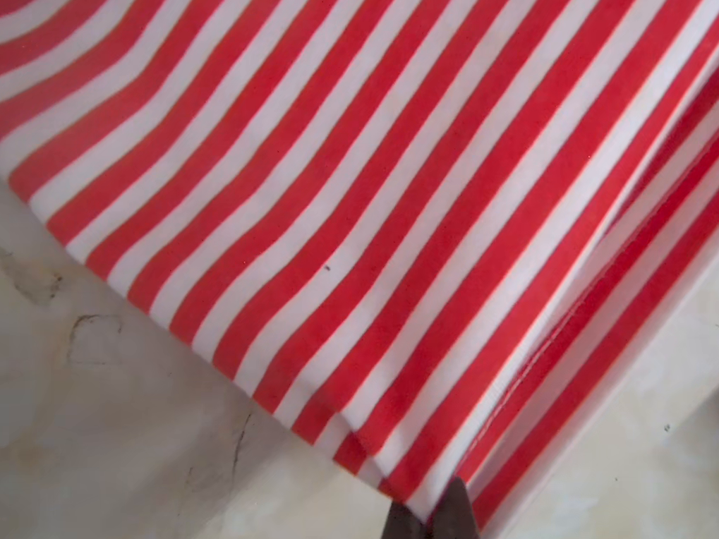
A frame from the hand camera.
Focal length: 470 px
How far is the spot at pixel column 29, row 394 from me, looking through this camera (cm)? It's 12.6 cm away.
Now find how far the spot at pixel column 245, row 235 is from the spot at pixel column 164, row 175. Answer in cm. They're about 1.9 cm apart.
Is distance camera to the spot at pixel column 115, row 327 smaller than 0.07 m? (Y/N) N
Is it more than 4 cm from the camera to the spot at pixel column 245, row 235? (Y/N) Y
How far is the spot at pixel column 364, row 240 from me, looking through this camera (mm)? Looks like 99 mm.
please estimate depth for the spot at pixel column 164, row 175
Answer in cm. 10.0 cm, roughly.
